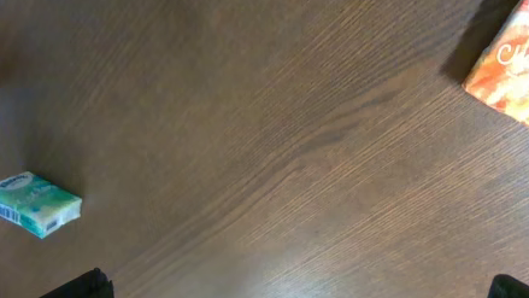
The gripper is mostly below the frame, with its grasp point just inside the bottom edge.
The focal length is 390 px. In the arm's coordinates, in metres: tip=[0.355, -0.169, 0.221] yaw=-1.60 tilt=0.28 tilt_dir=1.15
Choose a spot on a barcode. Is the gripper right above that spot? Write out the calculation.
Barcode: at (5, 211)
Spot straight below the gripper: (376, 105)
Offset right in the picture ≈ -0.348 m
Offset up in the picture ≈ -0.117 m
Picture right, in the arm's axes = (cos(yaw), sin(yaw)) = (cos(-1.60), sin(-1.60)) = (-0.029, -1.000)
Picture up, in the arm's axes = (-sin(yaw), cos(yaw)) = (1.000, -0.029)
Move = offset right × picture right + offset up × picture up = -0.348 × (-0.029, -1.000) + (-0.117) × (1.000, -0.029) = (-0.107, 0.351) m
New position = tip + move = (0.355, -0.169) + (-0.107, 0.351) = (0.248, 0.182) m
Distance to move = √((-0.107)² + 0.351²) = 0.367 m
Lined up (within 0.02 m)? 0.367 ≥ 0.02, so no
